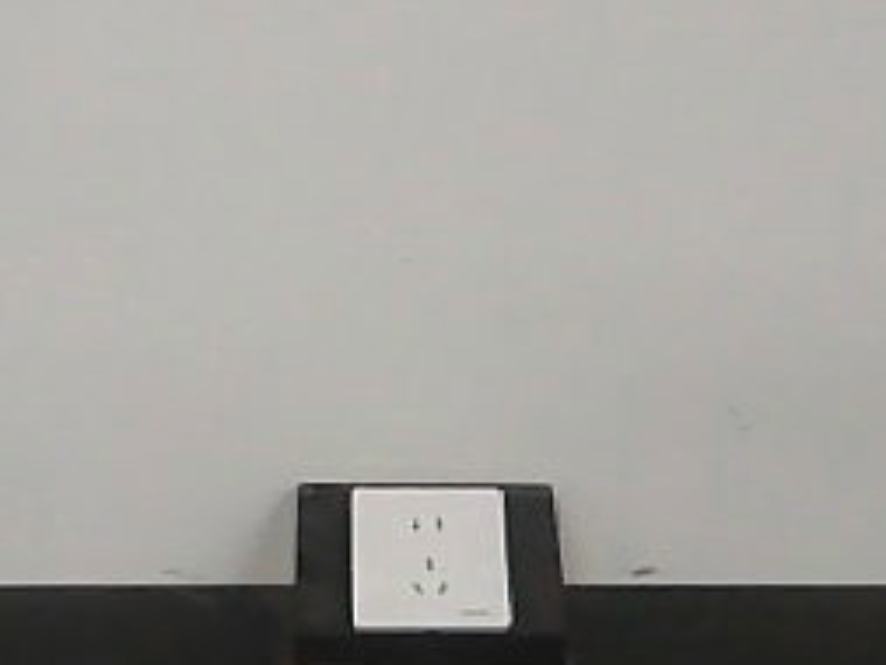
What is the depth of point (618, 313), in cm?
93.9
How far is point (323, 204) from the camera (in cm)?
91.5
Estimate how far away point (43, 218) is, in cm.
91.2
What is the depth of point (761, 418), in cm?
96.5
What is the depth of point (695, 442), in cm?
97.1
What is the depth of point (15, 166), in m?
0.90
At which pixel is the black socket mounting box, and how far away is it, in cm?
(327, 635), 92.1 cm
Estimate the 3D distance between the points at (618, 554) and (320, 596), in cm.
18.3
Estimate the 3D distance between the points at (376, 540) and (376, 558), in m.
0.01
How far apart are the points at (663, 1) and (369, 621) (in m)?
0.35
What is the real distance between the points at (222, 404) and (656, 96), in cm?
28.9
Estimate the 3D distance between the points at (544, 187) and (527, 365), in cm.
10.3
